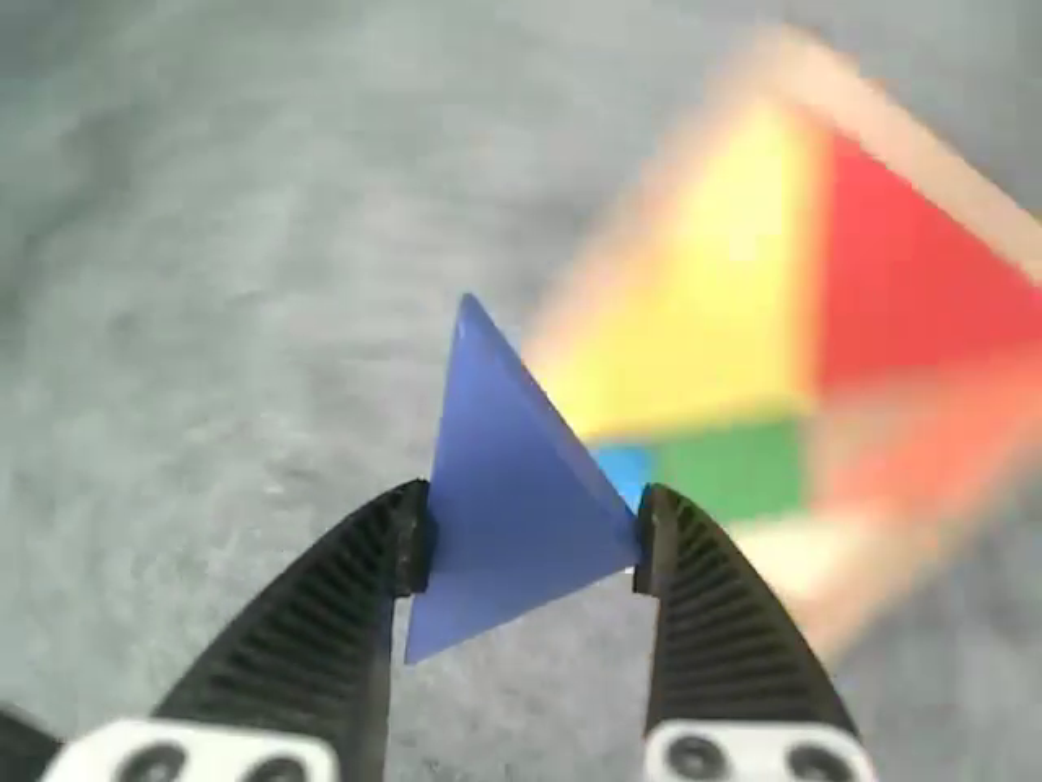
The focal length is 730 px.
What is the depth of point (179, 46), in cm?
14.5
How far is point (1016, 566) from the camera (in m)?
0.20
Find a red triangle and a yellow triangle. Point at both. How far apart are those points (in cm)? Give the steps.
Red triangle: pixel (920, 297), depth ≈ 16.1 cm
Yellow triangle: pixel (704, 342), depth ≈ 16.5 cm
Difference across the image ≈ 4.7 cm
Depth difference = 16.5 - 16.1 = 0.4 cm
Total distance = √(difference across the image² + depth difference²) = √(4.7² + 0.4²) = 4.7 cm
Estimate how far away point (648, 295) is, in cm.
16.5
